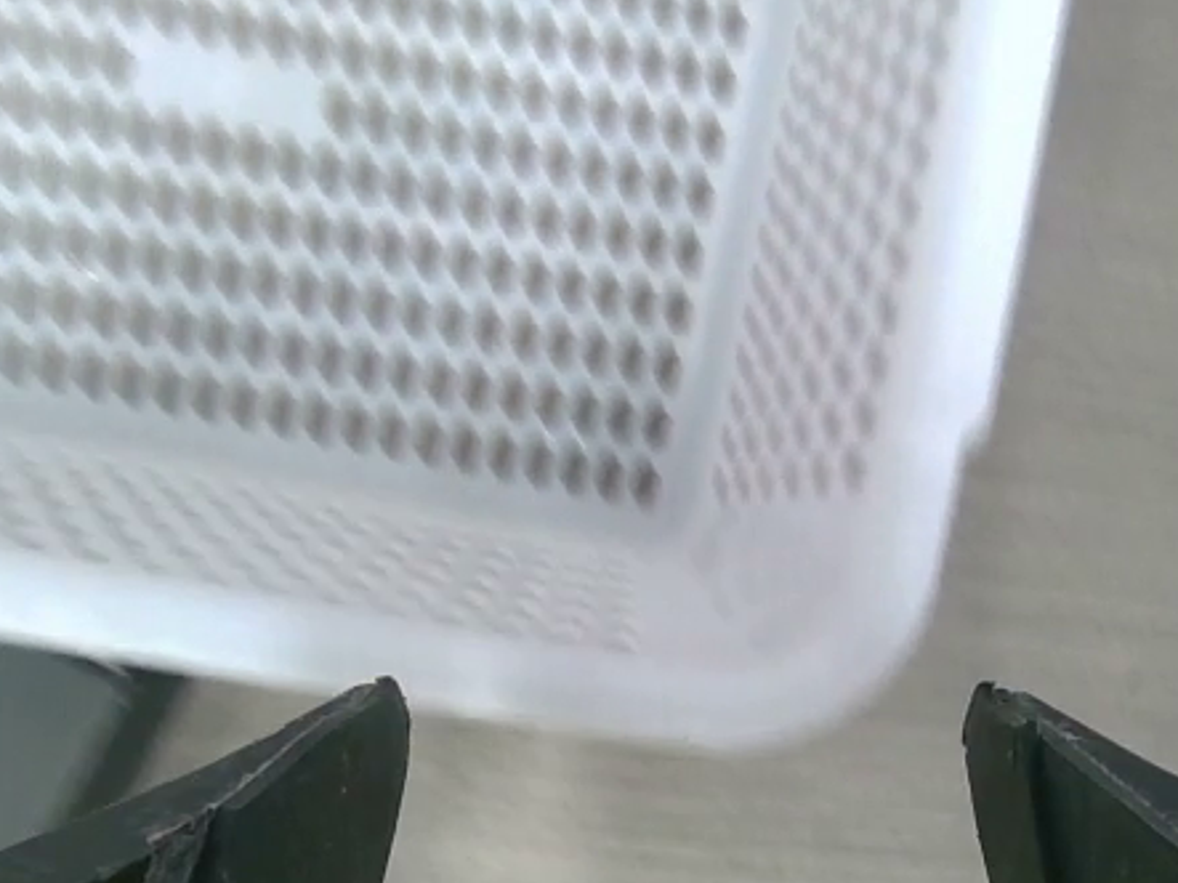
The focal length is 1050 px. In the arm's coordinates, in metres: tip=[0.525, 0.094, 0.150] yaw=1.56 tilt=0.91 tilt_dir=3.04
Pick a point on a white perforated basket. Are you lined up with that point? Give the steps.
White perforated basket: pixel (501, 331)
Going straight down, the gripper lands at: (675, 702)
Gap right in the picture ~ -0.038 m
Gap up in the picture ~ 0.090 m
Picture right, in the arm's axes = (cos(yaw), sin(yaw)) = (cos(1.56), sin(1.56)) = (0.011, 1.000)
Picture up, in the arm's axes = (-sin(yaw), cos(yaw)) = (-1.000, 0.011)
Move = gap right * picture right + gap up * picture up = -0.038 * (0.011, 1.000) + 0.090 * (-1.000, 0.011) = (-0.090, -0.037) m
Goal = tip + move = (0.525, 0.094) + (-0.090, -0.037) = (0.435, 0.057) m
Distance to move = sqrt((-0.090)**2 + (-0.037)**2) = 0.097 m
Lined up (within 0.02 m)? 0.097 >= 0.02, so no
